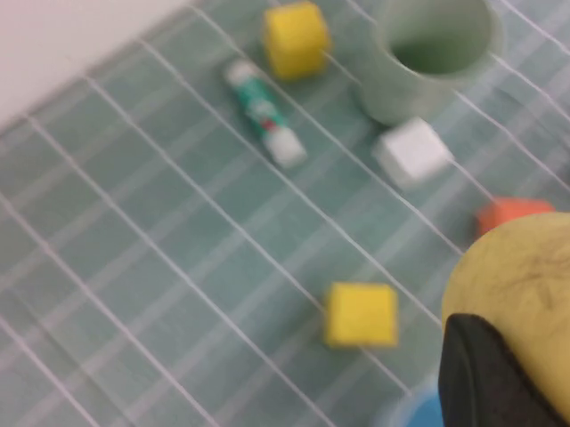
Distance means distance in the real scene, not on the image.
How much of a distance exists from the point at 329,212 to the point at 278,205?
3.7cm

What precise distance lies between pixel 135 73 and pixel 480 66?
25.1cm

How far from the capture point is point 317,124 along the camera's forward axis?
0.41 meters

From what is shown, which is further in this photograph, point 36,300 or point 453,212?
point 453,212

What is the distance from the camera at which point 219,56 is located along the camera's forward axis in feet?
1.41

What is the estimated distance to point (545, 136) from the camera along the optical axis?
0.42m

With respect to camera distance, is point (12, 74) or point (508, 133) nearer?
point (12, 74)

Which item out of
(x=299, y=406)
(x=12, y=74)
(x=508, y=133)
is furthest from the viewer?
(x=508, y=133)

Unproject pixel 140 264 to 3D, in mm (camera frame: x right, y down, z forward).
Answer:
(-99, 31, 366)

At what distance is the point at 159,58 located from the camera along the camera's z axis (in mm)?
427

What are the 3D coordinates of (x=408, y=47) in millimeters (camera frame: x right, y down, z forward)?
(90, -127, 404)

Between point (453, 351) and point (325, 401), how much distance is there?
0.25 metres

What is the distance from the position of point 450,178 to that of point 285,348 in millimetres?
173

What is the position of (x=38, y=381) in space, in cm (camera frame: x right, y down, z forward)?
(-15.2, 10.0, 33.5)

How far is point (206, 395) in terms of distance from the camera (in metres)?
0.34

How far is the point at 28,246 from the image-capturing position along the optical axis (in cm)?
36.4

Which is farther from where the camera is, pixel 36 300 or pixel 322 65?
pixel 322 65

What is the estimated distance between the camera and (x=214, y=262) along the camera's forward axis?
0.37 metres

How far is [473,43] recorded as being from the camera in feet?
1.16

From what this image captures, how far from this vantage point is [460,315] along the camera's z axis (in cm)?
11.5

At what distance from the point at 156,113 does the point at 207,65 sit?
58mm

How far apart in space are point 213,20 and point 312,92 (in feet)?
0.34

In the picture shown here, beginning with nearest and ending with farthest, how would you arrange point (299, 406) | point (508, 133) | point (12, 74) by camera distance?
1. point (299, 406)
2. point (12, 74)
3. point (508, 133)
